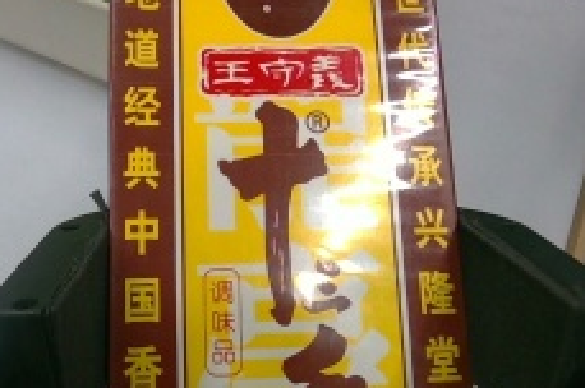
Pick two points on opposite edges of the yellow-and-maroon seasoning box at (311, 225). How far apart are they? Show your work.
Real size ≈ 5.1 cm
Edges: (114, 235), (456, 218)
Size in pixels = √((456 − 114)² + (235 − 218)²) = 342 px
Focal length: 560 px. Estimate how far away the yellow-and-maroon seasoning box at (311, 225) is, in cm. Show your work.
Depth = focal length × real size / size in pixels = 560 × 5.1 / 342 = 8.4 cm
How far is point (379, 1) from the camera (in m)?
0.091
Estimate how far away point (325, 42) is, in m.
0.089
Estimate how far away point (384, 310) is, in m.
0.082
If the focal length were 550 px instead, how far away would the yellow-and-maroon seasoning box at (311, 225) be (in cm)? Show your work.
Depth = focal length × real size / size in pixels = 550 × 5.1 / 342 = 8.2 cm
